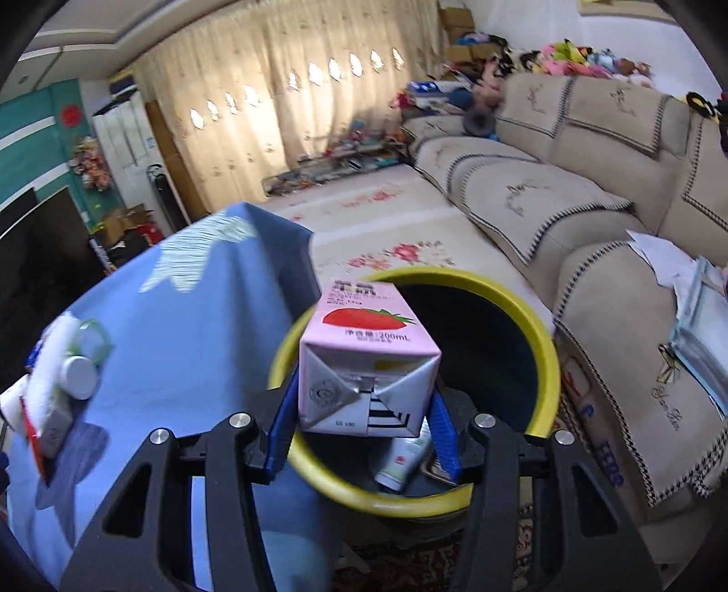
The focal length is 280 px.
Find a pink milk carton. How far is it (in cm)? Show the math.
Pixel: (366, 360)
Endpoints: (299, 355), (439, 363)
Size in pixels = √((439 - 299)² + (363 - 355)²) = 140 px
Physical size ≈ 4.9 cm
Depth = focal length · physical size / size in pixels = 280 · 4.9 / 140 = 9.8 cm
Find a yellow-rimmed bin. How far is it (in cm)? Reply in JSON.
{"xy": [553, 364], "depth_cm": 16.8}
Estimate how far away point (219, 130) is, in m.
2.084
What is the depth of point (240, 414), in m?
0.075
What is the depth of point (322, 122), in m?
2.263
